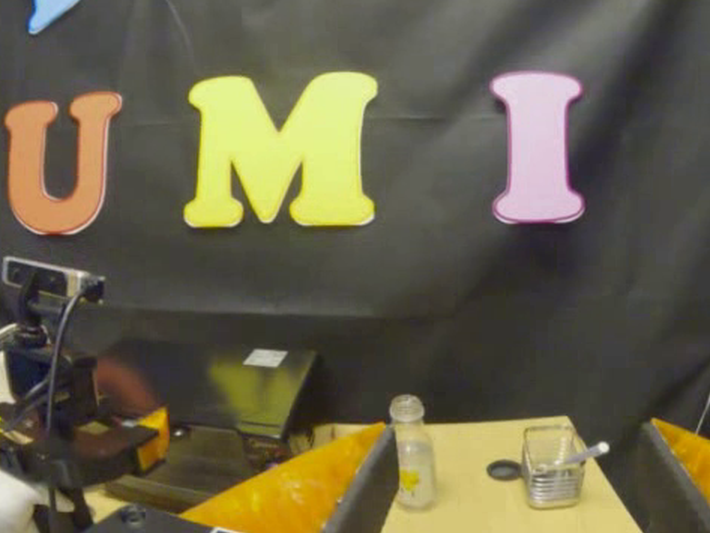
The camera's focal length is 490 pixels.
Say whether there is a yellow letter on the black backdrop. Yes, a yellow letter M is on the black backdrop.
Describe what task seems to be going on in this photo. A gripper seems to be reaching toward items on a tabletop, perhaps to handle the bottle, but the exact task isn't clear.
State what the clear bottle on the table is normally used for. Holding liquids
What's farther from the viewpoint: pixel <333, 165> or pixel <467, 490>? pixel <333, 165>
